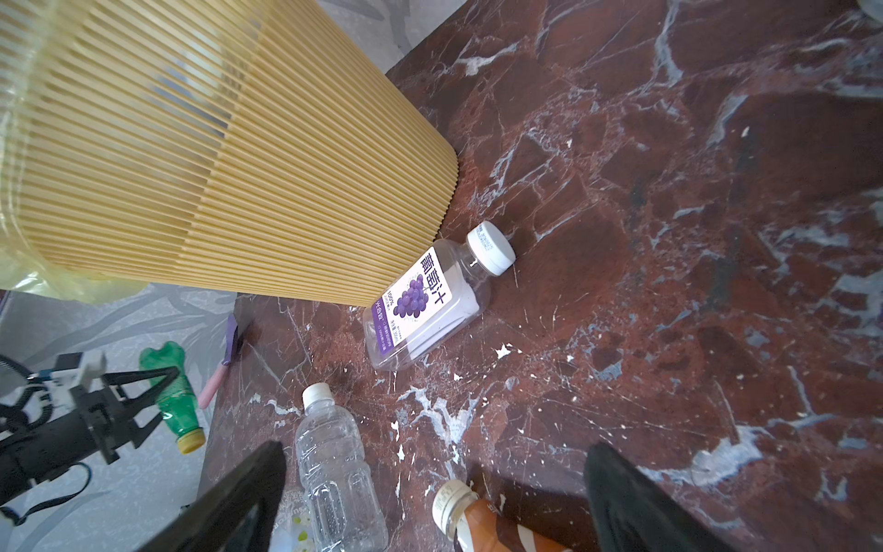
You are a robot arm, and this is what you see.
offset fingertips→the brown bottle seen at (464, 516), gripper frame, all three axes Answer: Right: 2.5 cm, down: 13.9 cm, forward: 5.7 cm
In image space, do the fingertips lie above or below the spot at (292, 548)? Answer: Above
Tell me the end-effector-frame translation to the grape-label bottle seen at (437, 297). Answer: Right: 0.8 cm, down: 4.0 cm, forward: 15.9 cm
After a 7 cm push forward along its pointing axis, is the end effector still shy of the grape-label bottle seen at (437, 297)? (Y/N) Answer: Y
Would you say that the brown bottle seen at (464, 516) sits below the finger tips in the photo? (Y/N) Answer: Y
